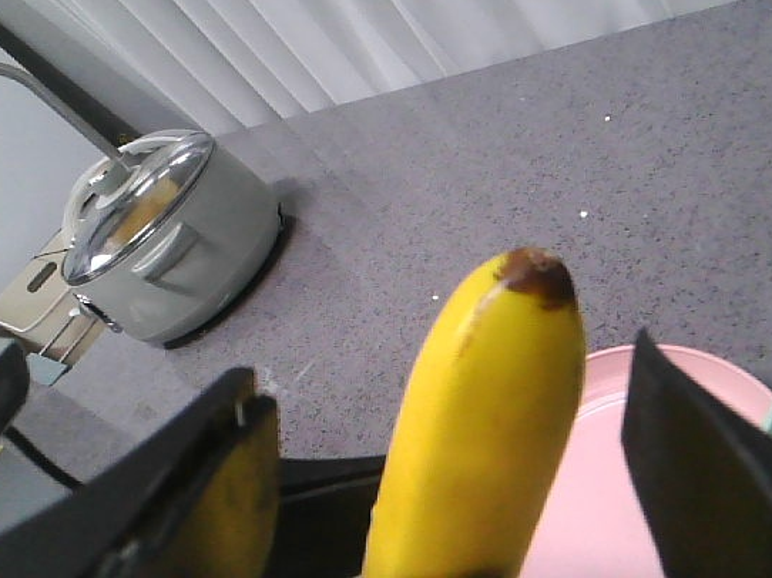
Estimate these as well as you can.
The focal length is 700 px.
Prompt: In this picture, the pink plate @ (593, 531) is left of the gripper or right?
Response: Pretty sure it's right.

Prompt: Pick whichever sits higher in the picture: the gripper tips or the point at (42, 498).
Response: In the picture, the gripper tips appear higher than the point at (42, 498).

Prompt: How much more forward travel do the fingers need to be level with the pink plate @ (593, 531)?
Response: Approx. 8 inches.

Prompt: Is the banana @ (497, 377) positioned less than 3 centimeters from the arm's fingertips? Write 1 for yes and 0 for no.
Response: 1

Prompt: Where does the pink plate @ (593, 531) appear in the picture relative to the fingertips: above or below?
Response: In the picture, the pink plate @ (593, 531) is below the fingertips.

